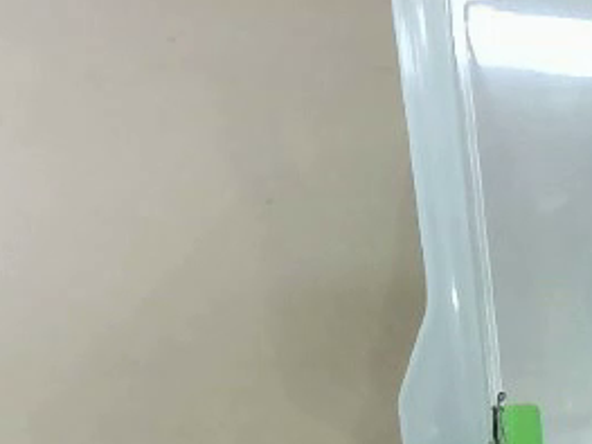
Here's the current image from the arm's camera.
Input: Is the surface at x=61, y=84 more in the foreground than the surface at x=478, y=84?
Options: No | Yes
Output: No
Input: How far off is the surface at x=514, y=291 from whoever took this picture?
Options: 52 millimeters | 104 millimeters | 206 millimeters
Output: 206 millimeters
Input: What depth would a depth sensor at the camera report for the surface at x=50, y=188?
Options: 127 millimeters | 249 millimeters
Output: 249 millimeters
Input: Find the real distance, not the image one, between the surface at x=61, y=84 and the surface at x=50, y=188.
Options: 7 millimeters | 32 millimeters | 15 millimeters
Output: 32 millimeters
